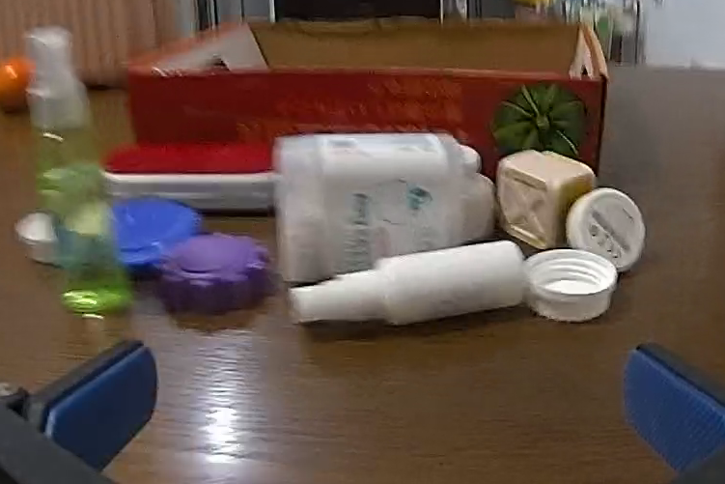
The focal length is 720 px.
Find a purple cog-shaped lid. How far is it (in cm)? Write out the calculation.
Position in the image: (210, 272)
Edge pixels: (159, 274), (270, 274)
Size in pixels = 270 - 159 = 111 px
True size ≈ 5.2 cm
Distance from the camera = focal length × true size / size in pixels = 720 × 5.2 / 111 = 33.7 cm
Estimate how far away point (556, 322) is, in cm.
30.1
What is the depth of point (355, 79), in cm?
45.2
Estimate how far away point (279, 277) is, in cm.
34.7
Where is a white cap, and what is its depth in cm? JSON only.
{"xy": [602, 220], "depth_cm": 33.4}
